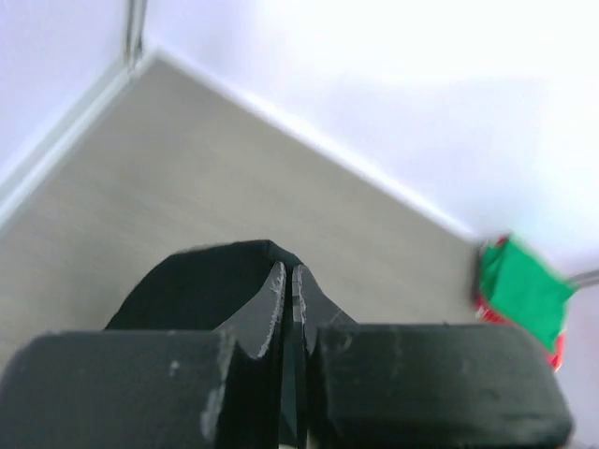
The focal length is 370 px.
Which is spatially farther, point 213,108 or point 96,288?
point 213,108

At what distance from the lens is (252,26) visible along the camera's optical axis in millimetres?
647

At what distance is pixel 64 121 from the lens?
587mm

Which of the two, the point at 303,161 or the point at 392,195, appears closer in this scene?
the point at 303,161

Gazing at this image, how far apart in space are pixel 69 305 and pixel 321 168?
530 mm

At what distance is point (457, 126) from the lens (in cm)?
70.2

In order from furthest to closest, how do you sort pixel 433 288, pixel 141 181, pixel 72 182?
pixel 433 288 > pixel 141 181 > pixel 72 182

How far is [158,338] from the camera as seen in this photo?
34 mm

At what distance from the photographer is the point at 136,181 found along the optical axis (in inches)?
23.50

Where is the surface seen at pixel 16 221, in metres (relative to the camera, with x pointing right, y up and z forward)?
(-0.387, 0.007, 0.495)

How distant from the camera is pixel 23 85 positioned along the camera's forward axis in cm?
47.6

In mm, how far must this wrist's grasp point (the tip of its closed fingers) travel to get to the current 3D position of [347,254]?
597

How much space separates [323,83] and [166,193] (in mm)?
356

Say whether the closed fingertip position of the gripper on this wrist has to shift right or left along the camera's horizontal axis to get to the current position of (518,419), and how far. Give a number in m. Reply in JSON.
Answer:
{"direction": "right", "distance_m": 0.021}

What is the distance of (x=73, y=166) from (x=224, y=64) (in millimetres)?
342

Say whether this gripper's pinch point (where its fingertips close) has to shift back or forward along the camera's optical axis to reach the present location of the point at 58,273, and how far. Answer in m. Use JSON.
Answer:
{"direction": "forward", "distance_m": 0.343}

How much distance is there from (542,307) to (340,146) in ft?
1.960

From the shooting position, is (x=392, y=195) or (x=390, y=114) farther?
(x=392, y=195)

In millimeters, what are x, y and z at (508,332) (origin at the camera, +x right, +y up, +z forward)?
(20, -10, 35)

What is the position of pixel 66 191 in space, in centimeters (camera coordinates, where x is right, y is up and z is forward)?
(-34.7, 5.2, 54.1)

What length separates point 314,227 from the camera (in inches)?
28.58

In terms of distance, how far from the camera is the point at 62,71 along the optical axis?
544 mm

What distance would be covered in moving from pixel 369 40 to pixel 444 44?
0.398 feet

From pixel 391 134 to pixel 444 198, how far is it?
0.221m

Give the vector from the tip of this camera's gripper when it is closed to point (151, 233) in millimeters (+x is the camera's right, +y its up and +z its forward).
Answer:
(-230, 8, 423)

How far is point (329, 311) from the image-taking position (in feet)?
0.311

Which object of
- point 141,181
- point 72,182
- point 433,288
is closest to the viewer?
point 72,182
